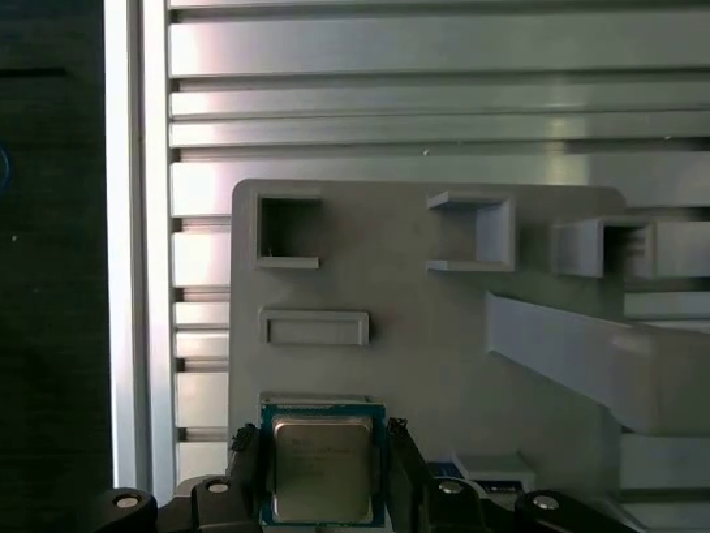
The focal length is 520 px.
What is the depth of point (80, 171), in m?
1.154
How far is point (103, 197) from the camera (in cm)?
115.1
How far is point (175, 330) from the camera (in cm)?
29.6
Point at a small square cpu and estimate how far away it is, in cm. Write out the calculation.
Pixel: (328, 442)
Edges: (323, 398), (323, 525)
Size in the image = 525 - 398 = 127 px
Actual size ≈ 3.6 cm
Distance from the camera = focal length · actual size / size in the image = 520 · 3.6 / 127 = 14.7 cm
